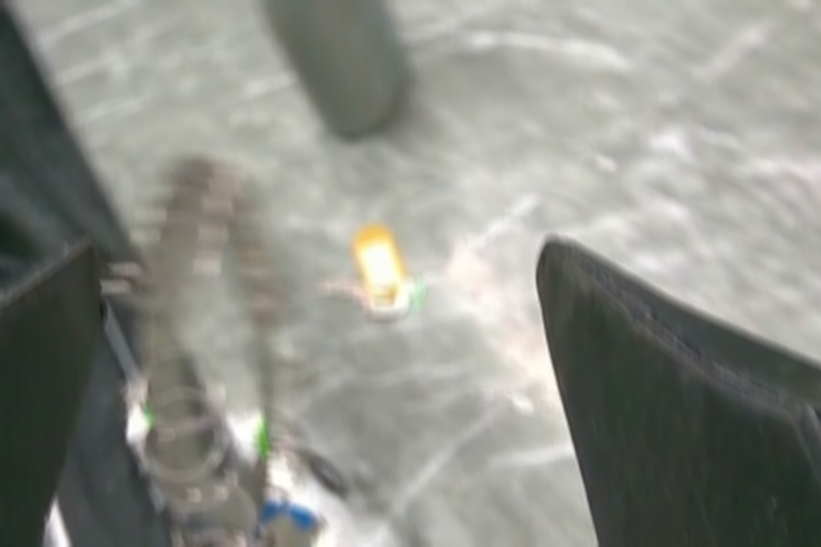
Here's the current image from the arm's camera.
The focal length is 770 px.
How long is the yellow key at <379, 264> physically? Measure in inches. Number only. 2.2
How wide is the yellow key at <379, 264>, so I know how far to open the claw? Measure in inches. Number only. 1.0
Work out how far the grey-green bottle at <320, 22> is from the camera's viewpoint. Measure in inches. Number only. 15.8
